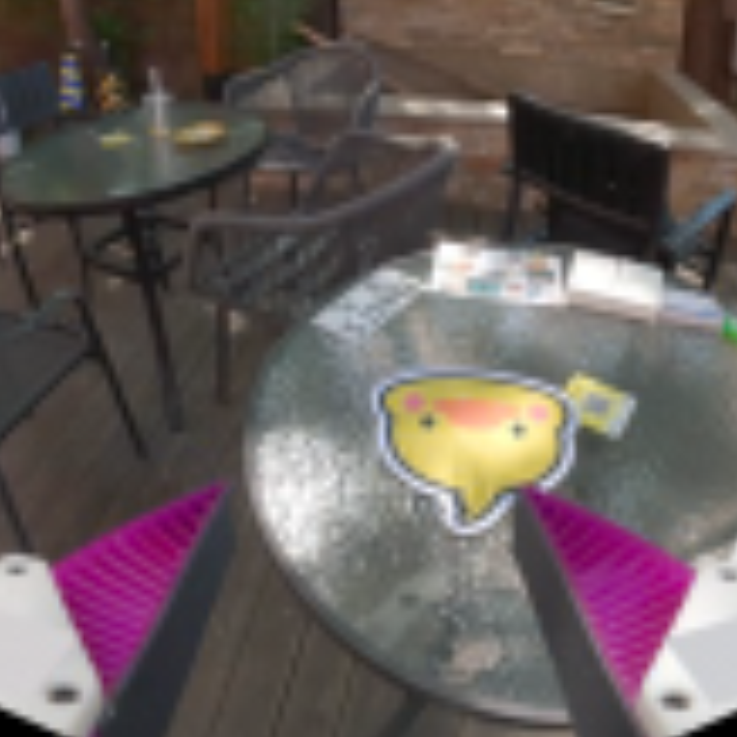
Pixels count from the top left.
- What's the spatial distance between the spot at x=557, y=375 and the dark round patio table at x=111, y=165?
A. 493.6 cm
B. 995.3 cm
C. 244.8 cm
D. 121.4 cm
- D.
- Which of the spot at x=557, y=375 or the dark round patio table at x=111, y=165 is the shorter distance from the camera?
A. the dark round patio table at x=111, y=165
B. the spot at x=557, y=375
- B.
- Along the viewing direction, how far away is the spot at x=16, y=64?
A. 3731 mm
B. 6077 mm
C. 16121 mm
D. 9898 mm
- A.
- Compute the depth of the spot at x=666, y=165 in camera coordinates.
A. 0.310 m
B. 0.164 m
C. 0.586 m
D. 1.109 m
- D.
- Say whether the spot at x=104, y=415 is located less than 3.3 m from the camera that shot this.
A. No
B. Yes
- B.
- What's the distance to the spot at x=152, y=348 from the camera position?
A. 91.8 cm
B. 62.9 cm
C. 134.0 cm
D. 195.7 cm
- D.
